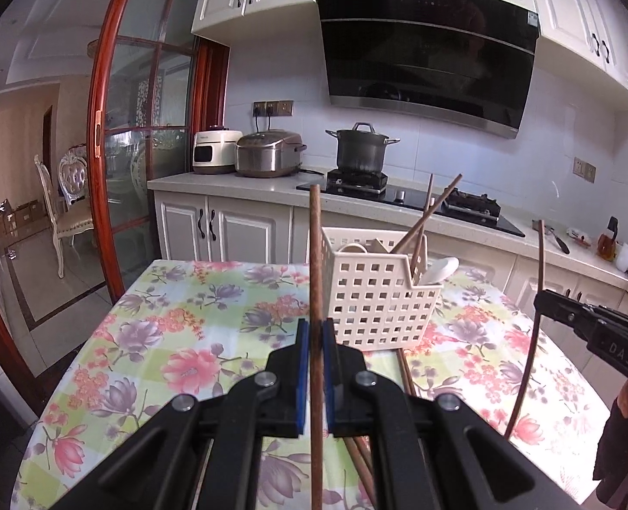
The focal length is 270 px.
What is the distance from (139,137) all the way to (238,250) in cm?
87.8

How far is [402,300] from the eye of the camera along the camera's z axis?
1.005ft

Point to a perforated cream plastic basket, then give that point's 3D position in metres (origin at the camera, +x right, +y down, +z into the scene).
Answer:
[378, 301], at (0.075, 0.055, 0.303)

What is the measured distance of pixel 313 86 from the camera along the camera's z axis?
1224 millimetres

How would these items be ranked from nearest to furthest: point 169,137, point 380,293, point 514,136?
point 380,293, point 514,136, point 169,137

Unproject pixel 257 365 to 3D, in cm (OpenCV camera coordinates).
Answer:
(-7.1, 13.7, 30.6)

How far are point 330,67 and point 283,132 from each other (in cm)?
38.1

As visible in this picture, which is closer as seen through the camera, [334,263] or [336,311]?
[334,263]

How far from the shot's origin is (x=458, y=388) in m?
0.279

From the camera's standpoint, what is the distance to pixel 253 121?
4.641 ft

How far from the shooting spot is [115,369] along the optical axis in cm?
25.0

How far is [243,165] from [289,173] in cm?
22.5

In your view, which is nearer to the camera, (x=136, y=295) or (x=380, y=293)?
(x=380, y=293)

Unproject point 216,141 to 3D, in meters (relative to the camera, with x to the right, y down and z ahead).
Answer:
(-0.467, -0.547, 1.146)

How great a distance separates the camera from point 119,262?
3.808 ft

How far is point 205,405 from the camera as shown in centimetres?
6.6

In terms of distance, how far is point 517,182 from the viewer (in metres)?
1.012

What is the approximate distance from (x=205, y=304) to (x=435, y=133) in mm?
1228
